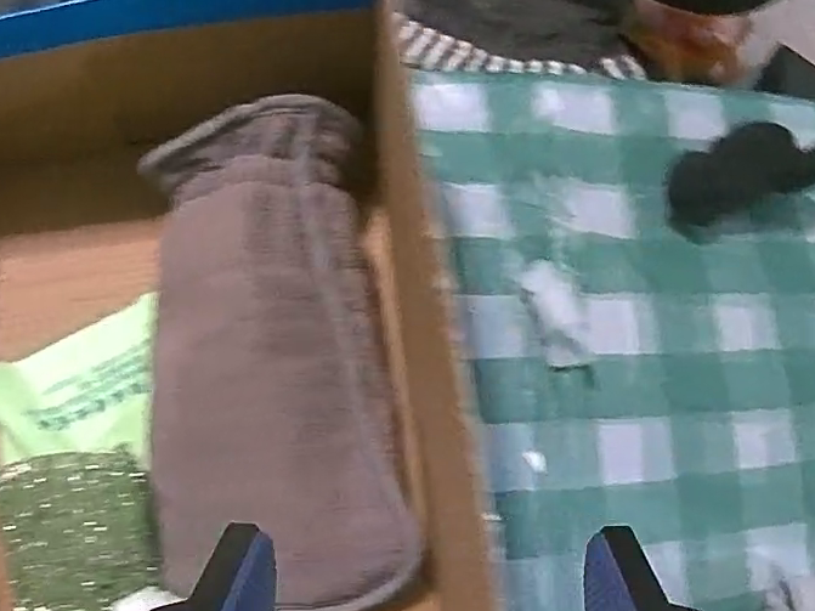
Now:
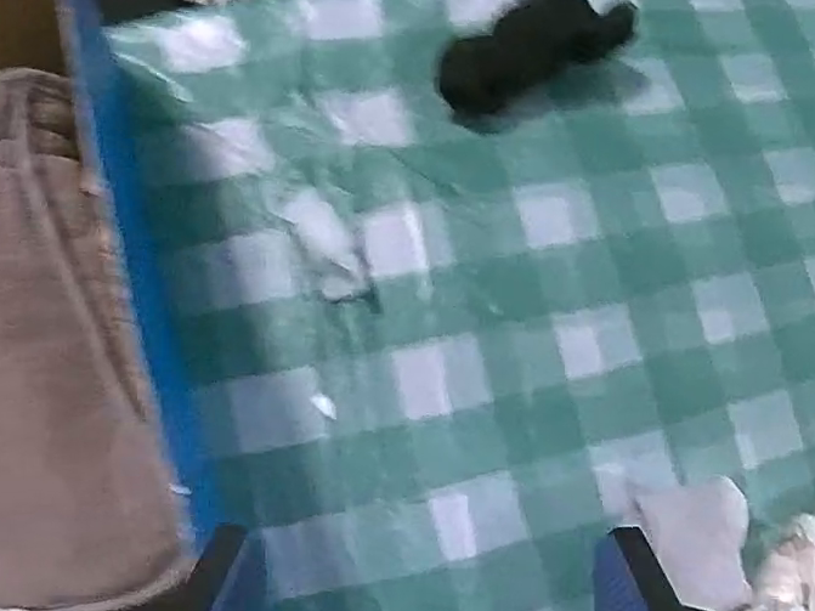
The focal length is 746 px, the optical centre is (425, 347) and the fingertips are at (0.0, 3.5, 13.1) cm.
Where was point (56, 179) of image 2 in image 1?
[330, 208]
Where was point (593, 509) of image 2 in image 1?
[743, 584]
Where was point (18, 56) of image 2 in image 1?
[306, 83]
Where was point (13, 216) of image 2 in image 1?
[288, 235]
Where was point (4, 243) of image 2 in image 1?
[278, 259]
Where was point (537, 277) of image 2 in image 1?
[723, 376]
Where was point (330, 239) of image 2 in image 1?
[564, 313]
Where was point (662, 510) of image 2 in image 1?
[806, 591]
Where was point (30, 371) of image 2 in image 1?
[285, 384]
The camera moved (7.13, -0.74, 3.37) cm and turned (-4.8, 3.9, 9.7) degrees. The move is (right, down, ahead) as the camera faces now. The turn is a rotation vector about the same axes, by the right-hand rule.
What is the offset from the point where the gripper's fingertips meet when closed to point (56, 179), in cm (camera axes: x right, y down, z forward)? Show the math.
Match in image 1: (330, 208)
Lens distortion: too large to triangulate
Depth by eye ≈ 25.5 cm
Right of the camera ≈ -14.1 cm
Down from the camera ≈ -6.4 cm
From the fingertips = (right, down, depth) − fingertips = (-14.1, -6.4, 25.5) − (0.0, 3.5, 13.1) = (-14.1, -9.9, 12.4) cm
Is that point where the fingertips would close? no
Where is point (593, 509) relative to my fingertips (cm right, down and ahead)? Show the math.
Match in image 1: (743, 584)
Lens distortion: too large to triangulate
Depth by eye ≈ 29.7 cm
Right of the camera ≈ 6.9 cm
Down from the camera ≈ 6.7 cm
From the fingertips = (right, down, depth) − fingertips = (6.9, 6.7, 29.7) − (0.0, 3.5, 13.1) = (6.9, 3.2, 16.6) cm
Is that point where the fingertips would close? no
